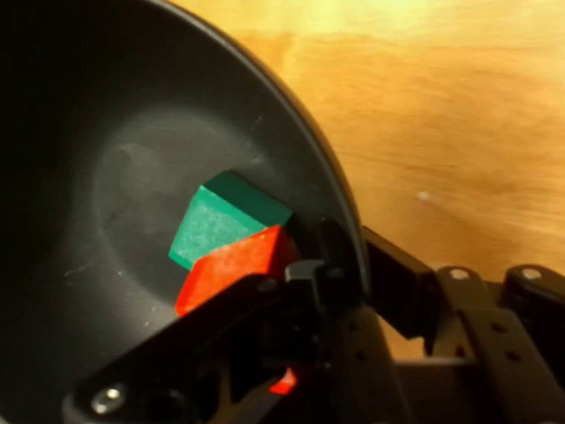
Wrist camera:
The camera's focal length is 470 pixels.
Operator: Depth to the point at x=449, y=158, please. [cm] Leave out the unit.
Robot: 25.0
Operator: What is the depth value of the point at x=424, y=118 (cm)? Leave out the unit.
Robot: 25.9
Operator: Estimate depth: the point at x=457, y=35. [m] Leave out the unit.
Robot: 0.244
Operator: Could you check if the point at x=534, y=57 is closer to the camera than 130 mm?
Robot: no
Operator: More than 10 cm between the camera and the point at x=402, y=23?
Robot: yes
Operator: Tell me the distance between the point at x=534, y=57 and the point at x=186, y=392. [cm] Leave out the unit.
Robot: 21.3
